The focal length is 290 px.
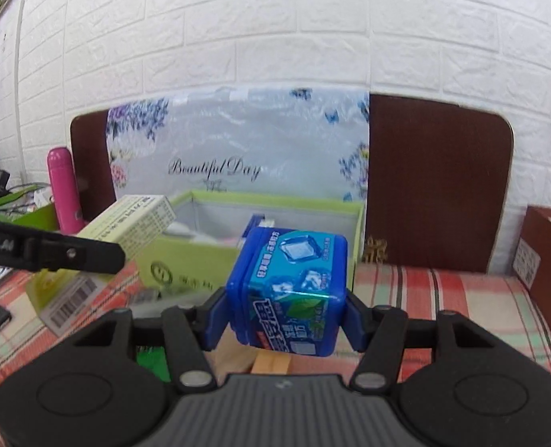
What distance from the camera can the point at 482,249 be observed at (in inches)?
14.35

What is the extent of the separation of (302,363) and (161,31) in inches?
21.83

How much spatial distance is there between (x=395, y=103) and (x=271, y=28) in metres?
0.212

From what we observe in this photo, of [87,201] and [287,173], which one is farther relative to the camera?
[87,201]

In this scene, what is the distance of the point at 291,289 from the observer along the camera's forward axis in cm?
11.1

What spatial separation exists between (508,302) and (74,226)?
814 mm

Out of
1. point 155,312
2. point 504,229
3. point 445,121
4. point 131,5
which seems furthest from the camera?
point 131,5

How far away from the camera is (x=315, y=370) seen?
0.840ft

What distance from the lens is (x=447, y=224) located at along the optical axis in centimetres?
37.3

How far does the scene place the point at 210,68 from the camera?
1.394 feet

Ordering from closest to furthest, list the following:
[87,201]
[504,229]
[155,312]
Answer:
1. [155,312]
2. [504,229]
3. [87,201]

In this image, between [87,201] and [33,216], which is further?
[87,201]

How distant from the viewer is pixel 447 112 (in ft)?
1.061

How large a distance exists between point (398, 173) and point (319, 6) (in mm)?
266

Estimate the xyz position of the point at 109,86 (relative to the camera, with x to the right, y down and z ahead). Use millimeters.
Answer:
(-344, -281, 497)

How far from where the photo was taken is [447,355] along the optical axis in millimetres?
60

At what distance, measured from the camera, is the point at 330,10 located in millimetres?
338

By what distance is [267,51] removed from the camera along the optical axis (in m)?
0.389

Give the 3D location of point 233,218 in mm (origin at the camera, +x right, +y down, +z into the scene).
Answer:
(-67, -8, 466)

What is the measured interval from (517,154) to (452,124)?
12.5cm

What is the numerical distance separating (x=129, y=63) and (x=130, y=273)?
394mm

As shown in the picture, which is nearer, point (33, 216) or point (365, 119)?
point (365, 119)

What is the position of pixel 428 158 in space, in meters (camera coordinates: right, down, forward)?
(0.203, -0.087, 0.353)
